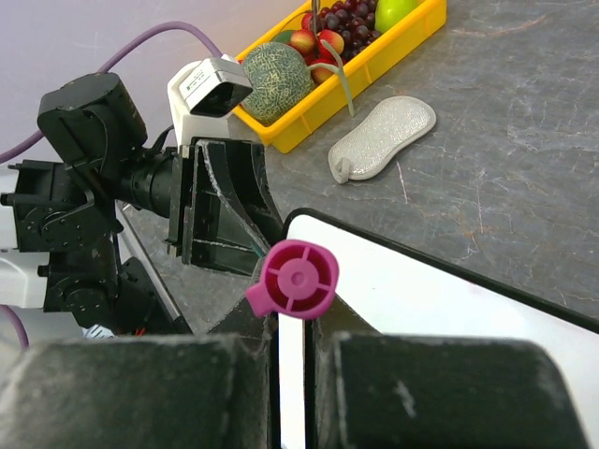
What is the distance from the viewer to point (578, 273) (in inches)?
12.66

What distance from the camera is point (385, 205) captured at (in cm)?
44.1

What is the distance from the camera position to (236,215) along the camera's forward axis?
11.03 inches

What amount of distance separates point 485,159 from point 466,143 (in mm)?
34

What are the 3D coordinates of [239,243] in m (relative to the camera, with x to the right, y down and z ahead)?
(-0.047, 0.015, 0.292)

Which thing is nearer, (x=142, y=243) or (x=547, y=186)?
(x=547, y=186)

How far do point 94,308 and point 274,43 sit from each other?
0.416 m

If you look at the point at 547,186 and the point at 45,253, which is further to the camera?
the point at 547,186

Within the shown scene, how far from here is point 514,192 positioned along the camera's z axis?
0.387 meters

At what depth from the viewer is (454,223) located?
394mm

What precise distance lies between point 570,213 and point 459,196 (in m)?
0.104

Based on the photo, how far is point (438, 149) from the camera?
457 mm

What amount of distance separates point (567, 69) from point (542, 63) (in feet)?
0.105

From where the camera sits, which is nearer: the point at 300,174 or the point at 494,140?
the point at 494,140

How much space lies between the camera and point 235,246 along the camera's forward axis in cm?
29.4

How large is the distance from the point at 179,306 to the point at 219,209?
0.238 m

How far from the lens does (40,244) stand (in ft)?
1.058

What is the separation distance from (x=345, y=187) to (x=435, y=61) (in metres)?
0.254

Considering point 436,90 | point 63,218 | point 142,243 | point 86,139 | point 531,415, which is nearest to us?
point 531,415

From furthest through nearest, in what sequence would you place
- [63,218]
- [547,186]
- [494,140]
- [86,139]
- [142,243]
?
1. [142,243]
2. [494,140]
3. [547,186]
4. [63,218]
5. [86,139]

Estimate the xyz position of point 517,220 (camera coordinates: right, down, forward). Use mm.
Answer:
(223, -5, 369)

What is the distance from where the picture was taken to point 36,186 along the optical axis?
0.317 metres

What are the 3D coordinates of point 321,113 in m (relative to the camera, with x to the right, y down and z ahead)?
(0.035, -0.165, 0.542)
